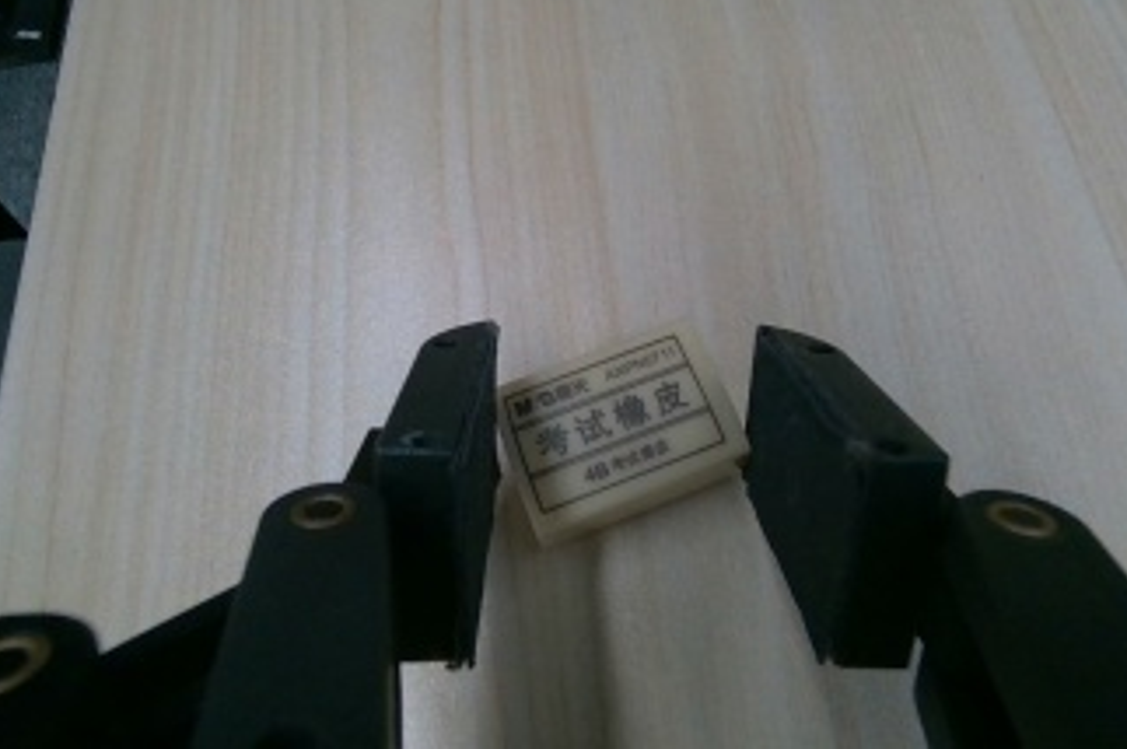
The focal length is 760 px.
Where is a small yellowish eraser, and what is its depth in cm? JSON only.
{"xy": [617, 425], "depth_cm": 10.7}
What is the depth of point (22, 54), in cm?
100.9
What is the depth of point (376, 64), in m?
0.150
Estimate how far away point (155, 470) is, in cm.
12.2
